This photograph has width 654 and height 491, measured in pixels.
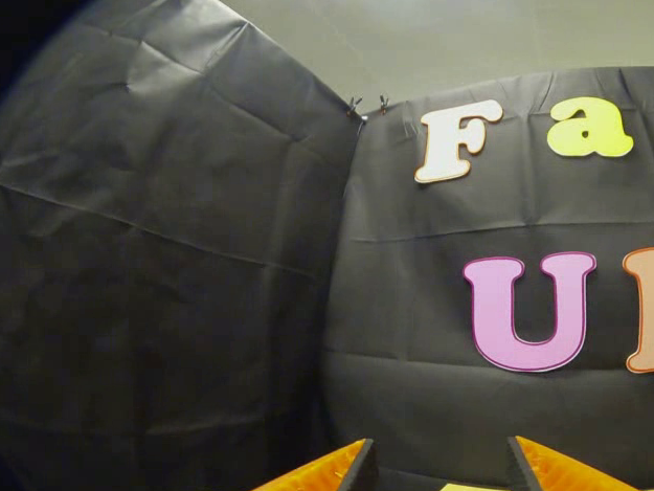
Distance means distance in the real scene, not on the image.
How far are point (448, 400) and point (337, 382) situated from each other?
356 mm

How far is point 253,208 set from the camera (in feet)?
2.65

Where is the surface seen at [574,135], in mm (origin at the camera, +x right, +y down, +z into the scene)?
(618, -365, 658)

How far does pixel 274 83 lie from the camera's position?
2.912 feet

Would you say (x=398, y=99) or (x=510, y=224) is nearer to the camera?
(x=510, y=224)

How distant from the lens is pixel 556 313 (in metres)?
0.56

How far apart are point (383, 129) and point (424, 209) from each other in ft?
1.62

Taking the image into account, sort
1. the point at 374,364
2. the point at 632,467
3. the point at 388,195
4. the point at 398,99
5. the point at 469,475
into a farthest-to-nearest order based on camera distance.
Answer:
the point at 398,99 > the point at 388,195 > the point at 374,364 > the point at 469,475 > the point at 632,467

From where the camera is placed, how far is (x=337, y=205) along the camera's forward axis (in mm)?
1117

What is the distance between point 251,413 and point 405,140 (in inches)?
40.87

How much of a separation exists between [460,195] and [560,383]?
0.61 meters

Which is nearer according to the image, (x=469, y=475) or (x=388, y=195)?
(x=469, y=475)

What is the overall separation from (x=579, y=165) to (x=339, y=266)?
0.78 metres

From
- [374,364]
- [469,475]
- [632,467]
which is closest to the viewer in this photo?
[632,467]

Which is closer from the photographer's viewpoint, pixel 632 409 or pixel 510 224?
pixel 632 409

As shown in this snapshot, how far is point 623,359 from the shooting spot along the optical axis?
412 mm

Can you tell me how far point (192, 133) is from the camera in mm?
658

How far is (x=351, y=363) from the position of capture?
0.89m

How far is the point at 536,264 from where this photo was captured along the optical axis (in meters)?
0.63

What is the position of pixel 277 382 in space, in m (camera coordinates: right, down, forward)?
(-0.144, 0.370, 0.759)

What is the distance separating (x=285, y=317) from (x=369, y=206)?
49.2 centimetres

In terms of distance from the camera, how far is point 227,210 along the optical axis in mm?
739

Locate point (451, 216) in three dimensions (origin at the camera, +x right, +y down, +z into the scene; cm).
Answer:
(33.0, -9.4, 84.4)
